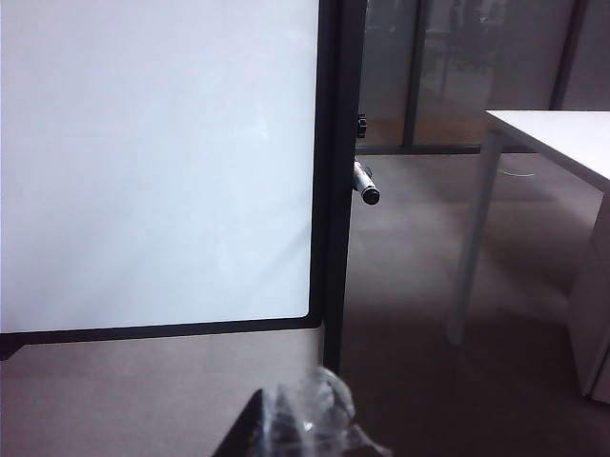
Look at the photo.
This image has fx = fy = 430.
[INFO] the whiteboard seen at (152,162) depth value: 41 cm.
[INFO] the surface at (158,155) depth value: 40 cm.
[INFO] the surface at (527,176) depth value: 297 cm.
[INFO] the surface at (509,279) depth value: 183 cm.
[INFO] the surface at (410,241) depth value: 211 cm.
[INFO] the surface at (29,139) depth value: 38 cm.
